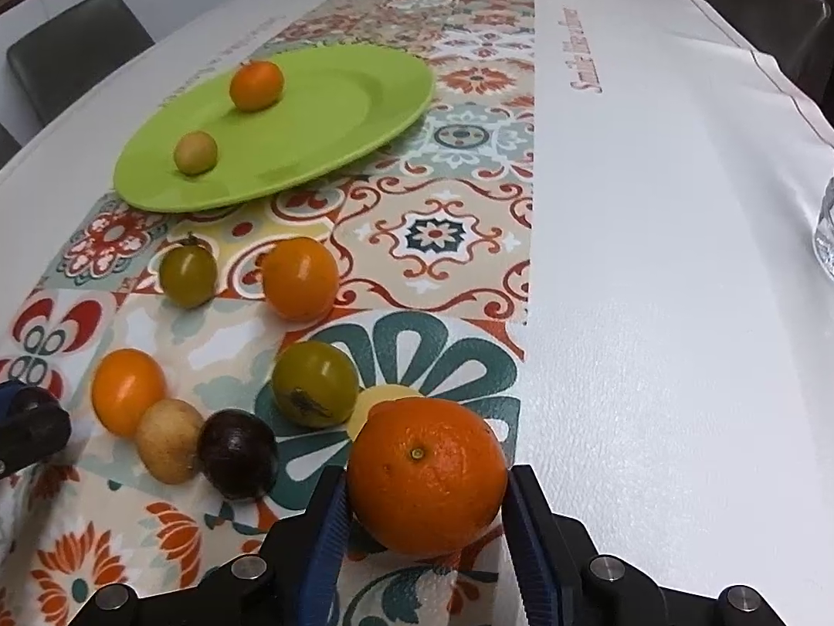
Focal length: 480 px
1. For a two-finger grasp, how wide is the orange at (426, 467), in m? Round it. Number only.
0.04
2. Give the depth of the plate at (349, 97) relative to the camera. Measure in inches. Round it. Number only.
11
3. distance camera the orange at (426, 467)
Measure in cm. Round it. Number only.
11
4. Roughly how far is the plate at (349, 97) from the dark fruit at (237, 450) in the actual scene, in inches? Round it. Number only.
10
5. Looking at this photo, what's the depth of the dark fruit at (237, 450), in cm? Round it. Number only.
13
